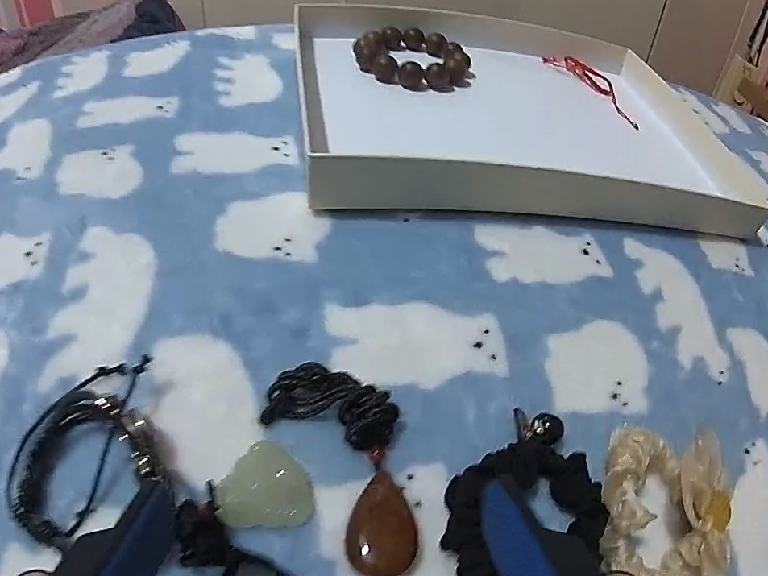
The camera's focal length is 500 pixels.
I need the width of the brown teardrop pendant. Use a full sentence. The true width of the brown teardrop pendant is 0.026 meters.
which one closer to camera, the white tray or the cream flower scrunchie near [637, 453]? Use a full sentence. For the white tray versus the cream flower scrunchie near [637, 453], closer to the camera is the cream flower scrunchie.
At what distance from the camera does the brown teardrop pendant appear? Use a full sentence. From the viewpoint of this photo, the brown teardrop pendant is 0.154 meters away.
